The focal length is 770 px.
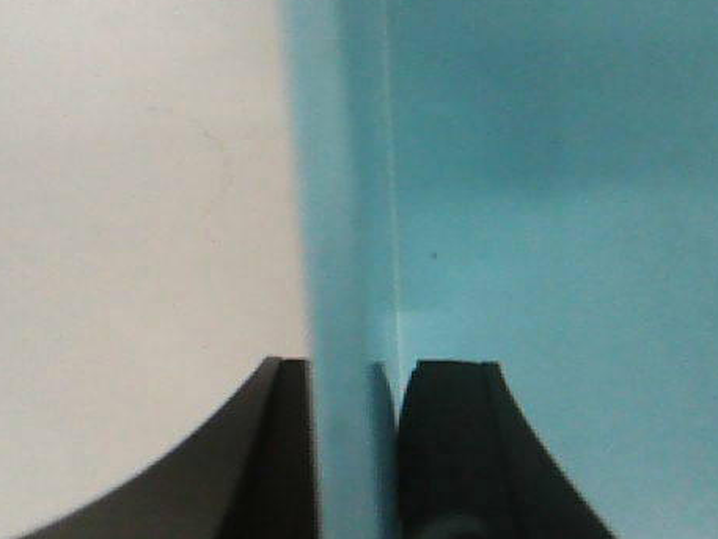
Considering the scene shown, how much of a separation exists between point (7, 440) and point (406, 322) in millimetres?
149

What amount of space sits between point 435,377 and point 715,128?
0.363 feet

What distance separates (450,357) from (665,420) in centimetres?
5.2

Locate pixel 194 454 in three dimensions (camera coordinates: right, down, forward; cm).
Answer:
(-1.8, 2.0, 8.5)

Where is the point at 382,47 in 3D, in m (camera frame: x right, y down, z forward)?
(0.005, -0.052, 0.179)

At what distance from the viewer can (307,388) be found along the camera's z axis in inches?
3.98

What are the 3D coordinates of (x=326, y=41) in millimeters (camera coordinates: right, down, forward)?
(-7, -49, 167)

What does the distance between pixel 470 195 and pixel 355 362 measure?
104mm

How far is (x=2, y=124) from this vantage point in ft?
0.815

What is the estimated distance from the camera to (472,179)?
188 millimetres

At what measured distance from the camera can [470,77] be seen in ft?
0.595

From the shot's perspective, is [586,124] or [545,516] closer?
[545,516]

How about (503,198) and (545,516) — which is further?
(503,198)

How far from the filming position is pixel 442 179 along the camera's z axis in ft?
0.621

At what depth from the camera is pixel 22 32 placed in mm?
242

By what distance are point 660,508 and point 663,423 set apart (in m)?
0.021

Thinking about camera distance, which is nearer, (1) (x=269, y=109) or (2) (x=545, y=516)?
(2) (x=545, y=516)

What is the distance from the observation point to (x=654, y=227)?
179 millimetres

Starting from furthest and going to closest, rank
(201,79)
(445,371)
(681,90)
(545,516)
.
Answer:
(201,79) > (681,90) > (445,371) > (545,516)

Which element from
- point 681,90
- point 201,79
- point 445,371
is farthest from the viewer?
point 201,79

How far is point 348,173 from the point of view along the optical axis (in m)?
0.169

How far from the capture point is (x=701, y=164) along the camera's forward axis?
17.7 cm

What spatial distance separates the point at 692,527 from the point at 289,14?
17.1cm
